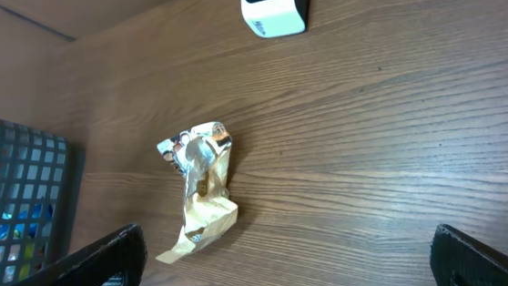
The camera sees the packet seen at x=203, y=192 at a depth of 40.4 cm.
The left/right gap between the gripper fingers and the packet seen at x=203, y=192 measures 11.6 cm left.
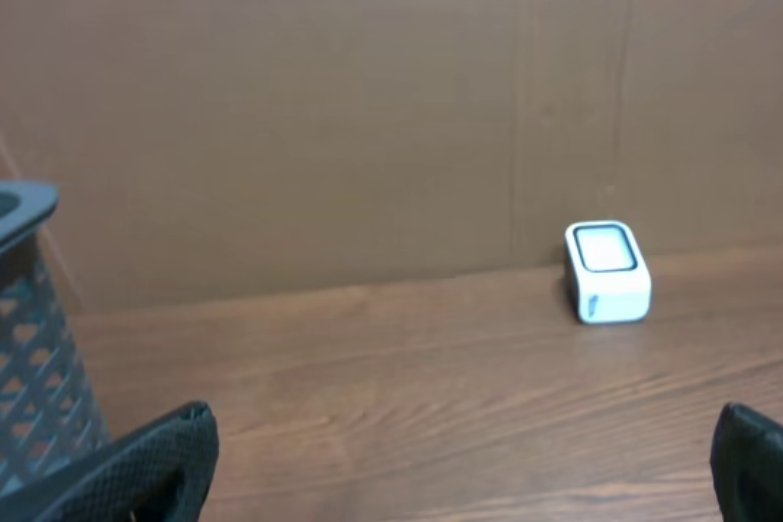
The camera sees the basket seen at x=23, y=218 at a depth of 27.8 cm.
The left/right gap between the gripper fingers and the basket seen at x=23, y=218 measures 25.8 cm left.
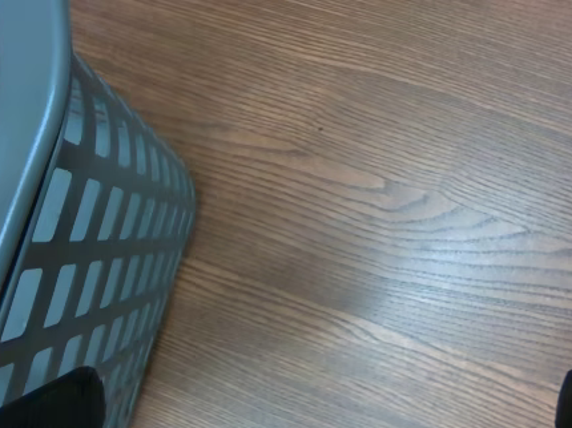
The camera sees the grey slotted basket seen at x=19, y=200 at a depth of 13.0 cm.
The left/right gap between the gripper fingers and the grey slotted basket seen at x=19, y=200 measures 9.3 cm left.
